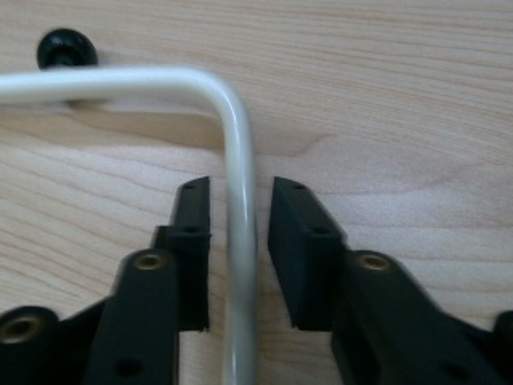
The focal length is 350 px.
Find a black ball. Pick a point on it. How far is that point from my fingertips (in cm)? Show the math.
Where the fingertips would meet: at (233, 219), depth ≈ 11.2 cm
Black ball: at (66, 48), depth ≈ 13.3 cm
Ahead = object depth - fingertip depth = 13.3 - 11.2 = 2.1 cm
Right of the fingertips ≈ -6.3 cm
Down from the fingertips ≈ -6.4 cm
Distance = √(ahead² + right² + down²) = √(2.1² + (-6.3)² + (-6.4)²) = 9.2 cm
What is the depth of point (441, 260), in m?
0.118
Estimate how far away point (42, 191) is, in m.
0.143
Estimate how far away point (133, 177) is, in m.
0.141
